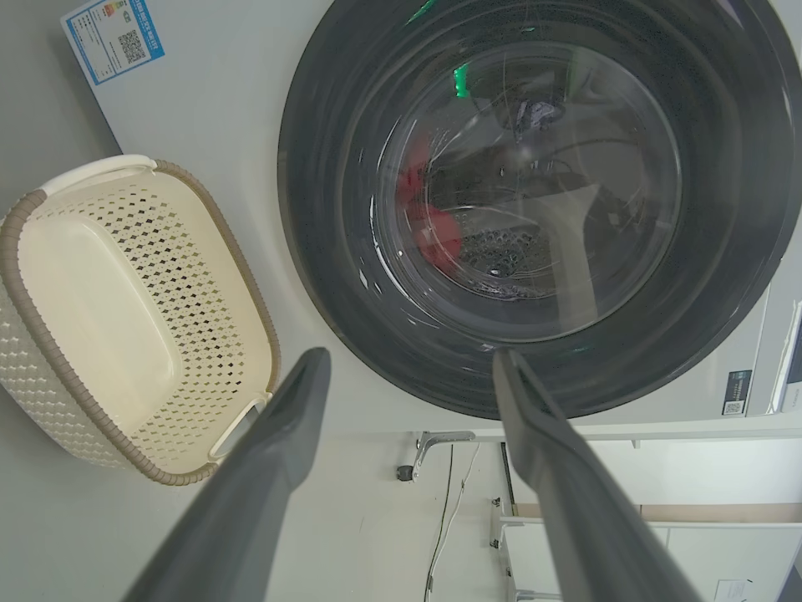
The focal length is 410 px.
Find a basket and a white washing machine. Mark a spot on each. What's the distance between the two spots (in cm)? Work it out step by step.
Basket: pixel (102, 293), depth ≈ 44.8 cm
White washing machine: pixel (588, 182), depth ≈ 41.2 cm
Difference in the image plane ≈ 53.9 cm
Depth difference = 44.8 - 41.2 = 3.6 cm
Total distance = √(difference in the image plane² + depth difference²) = √(53.9² + 3.6²) = 54.0 cm
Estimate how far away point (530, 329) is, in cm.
47.7
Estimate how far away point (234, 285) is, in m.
0.465
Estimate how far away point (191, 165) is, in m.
0.422
